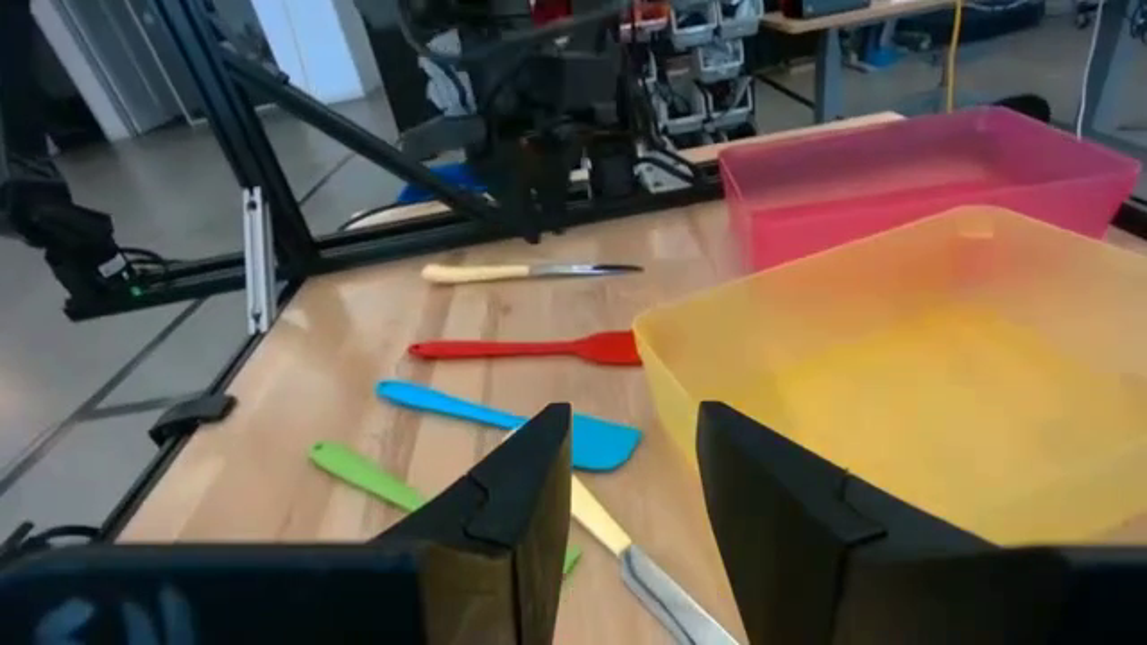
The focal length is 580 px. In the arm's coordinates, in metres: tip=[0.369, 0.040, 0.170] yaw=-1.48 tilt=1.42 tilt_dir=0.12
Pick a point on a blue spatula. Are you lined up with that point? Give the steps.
Blue spatula: pixel (606, 439)
Where the gripper would land if it went straight down: below the picture
Error right in the picture ≈ -0.025 m
Error up in the picture ≈ 0.184 m
Picture right, in the arm's axes = (cos(yaw), sin(yaw)) = (cos(-1.48), sin(-1.48)) = (0.091, -0.996)
Picture up, in the arm's axes = (-sin(yaw), cos(yaw)) = (0.996, 0.091)
Move = error right × picture right + error up × picture up = -0.025 × (0.091, -0.996) + 0.184 × (0.996, 0.091) = (0.181, 0.042) m
Goal = tip + move = (0.369, 0.040) + (0.181, 0.042) = (0.550, 0.082) m
Length of the move = √(0.181² + 0.042²) = 0.186 m
Lined up (within 0.02 m)? 0.186 ≥ 0.02, so no
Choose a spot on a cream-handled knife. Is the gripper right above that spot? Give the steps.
Cream-handled knife: pixel (658, 592)
Where the gripper would land if it went straight down: below the picture
Error right in the picture ≈ -0.007 m
Error up in the picture ≈ 0.084 m
Picture right, in the arm's axes = (cos(yaw), sin(yaw)) = (cos(-1.48), sin(-1.48)) = (0.091, -0.996)
Picture up, in the arm's axes = (-sin(yaw), cos(yaw)) = (0.996, 0.091)
Move = error right × picture right + error up × picture up = -0.007 × (0.091, -0.996) + 0.084 × (0.996, 0.091) = (0.083, 0.015) m
Goal = tip + move = (0.369, 0.040) + (0.083, 0.015) = (0.452, 0.055) m
Length of the move = √(0.083² + 0.015²) = 0.084 m
Lined up (within 0.02 m)? 0.084 ≥ 0.02, so no
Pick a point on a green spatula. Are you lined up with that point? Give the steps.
Green spatula: pixel (332, 455)
Where the gripper would land if it went straight down: below the picture
Error right in the picture ≈ -0.204 m
Error up in the picture ≈ 0.199 m
Picture right, in the arm's axes = (cos(yaw), sin(yaw)) = (cos(-1.48), sin(-1.48)) = (0.091, -0.996)
Picture up, in the arm's axes = (-sin(yaw), cos(yaw)) = (0.996, 0.091)
Move = error right × picture right + error up × picture up = -0.204 × (0.091, -0.996) + 0.199 × (0.996, 0.091) = (0.180, 0.221) m
Goal = tip + move = (0.369, 0.040) + (0.180, 0.221) = (0.549, 0.261) m
Length of the move = √(0.180² + 0.221²) = 0.285 m
Lined up (within 0.02 m)? 0.285 ≥ 0.02, so no
